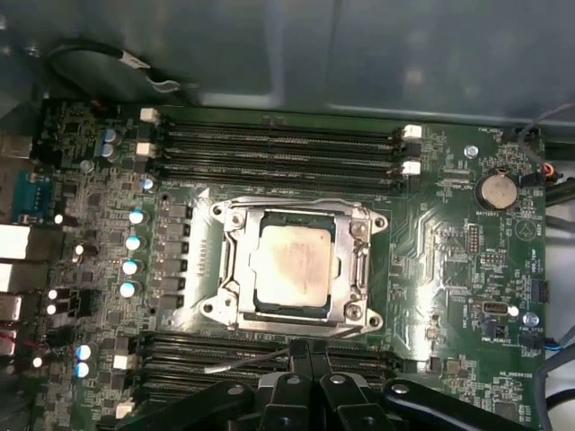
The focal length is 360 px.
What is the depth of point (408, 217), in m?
0.21
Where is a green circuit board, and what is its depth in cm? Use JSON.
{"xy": [452, 258], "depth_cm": 20.3}
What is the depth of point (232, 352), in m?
0.20
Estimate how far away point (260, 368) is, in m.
0.19
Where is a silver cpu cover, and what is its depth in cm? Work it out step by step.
Position in the image: (294, 278)
Edge pixels: (221, 262), (369, 270)
Apparent size = √((369 - 221)² + (270 - 262)²) = 148 px
True size ≈ 8.3 cm
Depth = focal length × true size / apparent size = 360 × 8.3 / 148 = 20.2 cm
